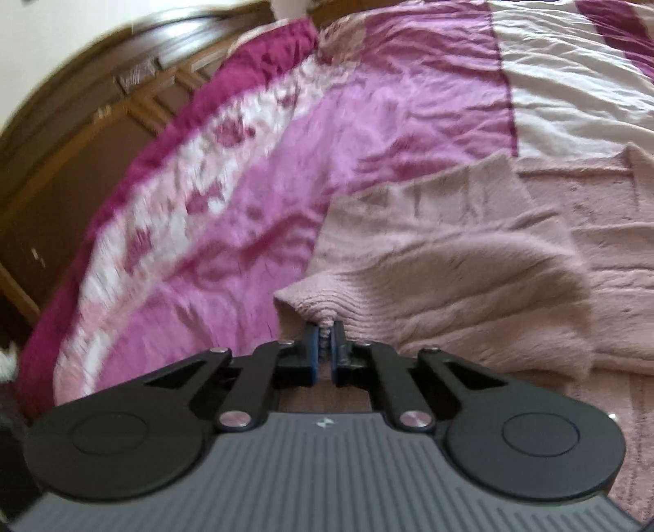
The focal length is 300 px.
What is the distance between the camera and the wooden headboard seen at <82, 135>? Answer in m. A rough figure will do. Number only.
0.71
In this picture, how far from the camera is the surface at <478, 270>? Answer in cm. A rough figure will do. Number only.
15
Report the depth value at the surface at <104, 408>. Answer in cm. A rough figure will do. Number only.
5
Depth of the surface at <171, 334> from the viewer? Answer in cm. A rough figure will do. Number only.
31
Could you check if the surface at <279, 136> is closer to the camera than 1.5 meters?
Yep.
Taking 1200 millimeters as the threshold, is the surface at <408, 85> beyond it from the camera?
Nope.
